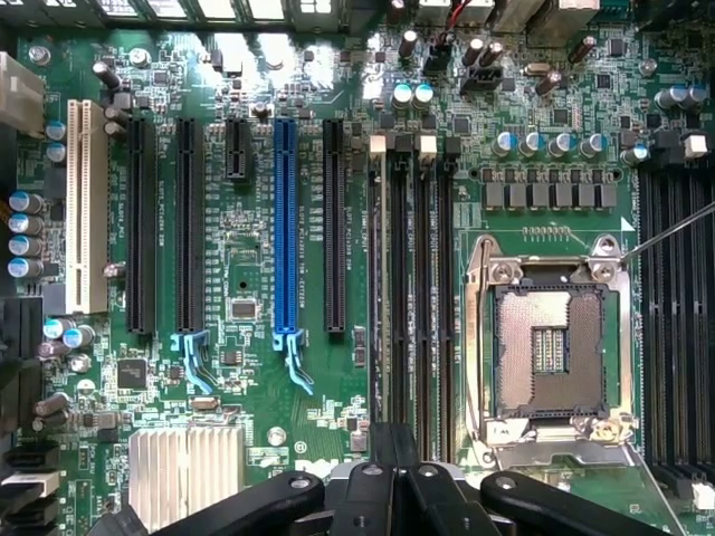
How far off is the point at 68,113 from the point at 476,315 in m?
0.189

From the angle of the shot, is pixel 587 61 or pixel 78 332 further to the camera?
pixel 587 61

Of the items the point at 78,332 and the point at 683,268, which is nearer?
the point at 78,332

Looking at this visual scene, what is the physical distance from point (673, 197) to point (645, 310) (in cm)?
5.3

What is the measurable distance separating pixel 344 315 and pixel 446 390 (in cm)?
5.6

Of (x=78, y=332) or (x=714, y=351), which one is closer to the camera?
(x=78, y=332)

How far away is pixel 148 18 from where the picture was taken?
7.31 inches

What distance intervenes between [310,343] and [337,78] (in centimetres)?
11.8

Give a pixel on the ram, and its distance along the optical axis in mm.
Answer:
(380, 280), 193 mm

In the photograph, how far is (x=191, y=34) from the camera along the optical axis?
193 mm

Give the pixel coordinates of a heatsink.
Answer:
(184, 475)

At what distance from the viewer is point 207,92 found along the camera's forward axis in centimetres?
19.3

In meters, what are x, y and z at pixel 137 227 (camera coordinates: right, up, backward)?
(-0.092, 0.019, -0.185)

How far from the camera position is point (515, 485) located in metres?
0.101

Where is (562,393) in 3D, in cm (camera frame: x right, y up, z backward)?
(9.2, -5.4, -19.5)

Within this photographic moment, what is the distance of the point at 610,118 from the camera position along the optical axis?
0.660 ft

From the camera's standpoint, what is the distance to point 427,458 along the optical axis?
0.626ft

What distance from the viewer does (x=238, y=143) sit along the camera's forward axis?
0.185m

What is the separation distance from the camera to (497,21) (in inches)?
7.53
